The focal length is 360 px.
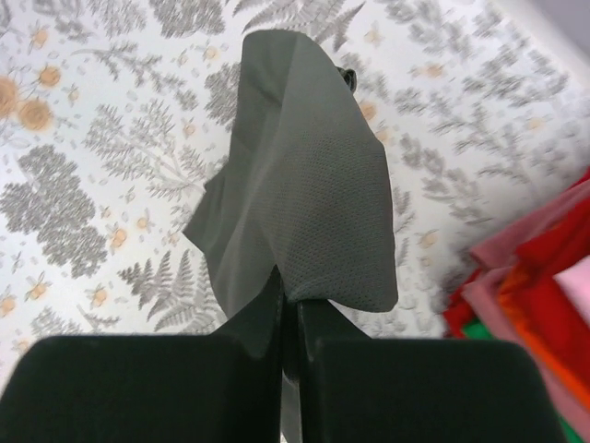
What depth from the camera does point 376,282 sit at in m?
0.113

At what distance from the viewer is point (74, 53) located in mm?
335

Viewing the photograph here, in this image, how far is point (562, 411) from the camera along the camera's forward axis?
23.4 centimetres

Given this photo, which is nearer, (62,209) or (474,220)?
(474,220)

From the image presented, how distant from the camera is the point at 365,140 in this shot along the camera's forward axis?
4.73 inches

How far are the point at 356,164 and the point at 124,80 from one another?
0.303 meters

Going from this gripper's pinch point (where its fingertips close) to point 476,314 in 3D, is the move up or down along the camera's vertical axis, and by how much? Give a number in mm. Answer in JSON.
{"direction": "down", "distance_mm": 47}

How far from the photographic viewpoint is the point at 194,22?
32.7 cm

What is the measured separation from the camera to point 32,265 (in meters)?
0.342

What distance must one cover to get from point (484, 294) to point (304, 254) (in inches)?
7.29

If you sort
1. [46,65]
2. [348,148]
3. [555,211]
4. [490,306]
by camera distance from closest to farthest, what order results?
1. [348,148]
2. [490,306]
3. [555,211]
4. [46,65]

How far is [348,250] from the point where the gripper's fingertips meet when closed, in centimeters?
4.5

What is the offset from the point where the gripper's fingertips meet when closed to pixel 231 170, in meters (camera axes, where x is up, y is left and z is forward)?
(0.065, 0.052, 0.154)

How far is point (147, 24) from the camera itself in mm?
330

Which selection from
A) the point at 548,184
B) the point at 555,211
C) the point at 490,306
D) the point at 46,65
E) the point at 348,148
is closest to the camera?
the point at 348,148

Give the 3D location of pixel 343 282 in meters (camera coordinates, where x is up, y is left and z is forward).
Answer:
(-0.017, -0.014, 0.108)

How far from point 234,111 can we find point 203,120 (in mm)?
30

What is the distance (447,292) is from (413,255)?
0.145 feet

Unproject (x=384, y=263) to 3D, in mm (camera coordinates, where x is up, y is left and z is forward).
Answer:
(-12, -28, 115)

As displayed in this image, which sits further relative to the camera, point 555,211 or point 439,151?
point 439,151

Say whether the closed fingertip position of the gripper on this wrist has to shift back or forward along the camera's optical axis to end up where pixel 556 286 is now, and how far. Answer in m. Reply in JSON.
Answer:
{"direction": "forward", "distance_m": 0.043}

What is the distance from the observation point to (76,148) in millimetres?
337

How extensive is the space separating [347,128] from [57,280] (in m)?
0.339

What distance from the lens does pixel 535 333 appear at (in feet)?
0.709

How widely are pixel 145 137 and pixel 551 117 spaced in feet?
1.184

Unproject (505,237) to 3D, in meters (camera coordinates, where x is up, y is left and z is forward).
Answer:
(-0.009, -0.159, 0.272)

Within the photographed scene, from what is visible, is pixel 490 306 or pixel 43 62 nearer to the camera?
pixel 490 306
